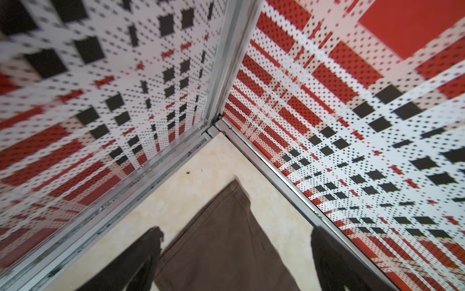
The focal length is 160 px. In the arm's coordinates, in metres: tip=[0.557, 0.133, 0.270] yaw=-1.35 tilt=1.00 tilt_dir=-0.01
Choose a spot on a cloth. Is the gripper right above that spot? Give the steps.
Cloth: pixel (221, 255)
Going straight down, the gripper lands at: (190, 237)
Offset right in the picture: about 0.062 m
Offset up in the picture: about -0.027 m
Picture right, in the arm's axes = (cos(yaw), sin(yaw)) = (cos(-1.35), sin(-1.35)) = (0.219, -0.976)
Picture up, in the arm's axes = (-sin(yaw), cos(yaw)) = (0.976, 0.219)
Move = offset right * picture right + offset up * picture up = 0.062 * (0.219, -0.976) + (-0.027) * (0.976, 0.219) = (-0.013, -0.066) m
Target = tip + move = (0.557, 0.133) + (-0.013, -0.066) = (0.544, 0.067) m
Length of the move = sqrt((-0.013)^2 + (-0.066)^2) = 0.067 m
Lined up (within 0.02 m)? 0.067 >= 0.02, so no
